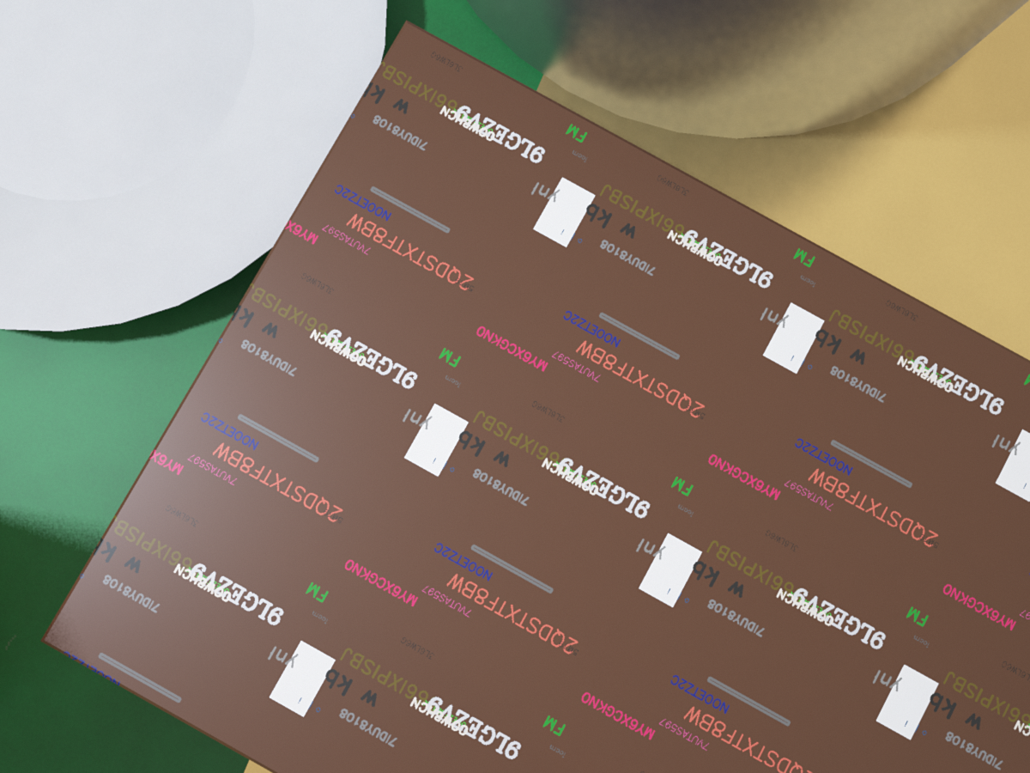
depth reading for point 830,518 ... 24.5 centimeters.
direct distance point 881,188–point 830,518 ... 11.6 centimeters.
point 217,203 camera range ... 29.9 centimeters.
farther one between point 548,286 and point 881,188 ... Point 881,188.
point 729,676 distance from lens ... 24.1 centimeters.
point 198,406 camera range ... 24.4 centimeters.
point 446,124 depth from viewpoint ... 25.1 centimeters.
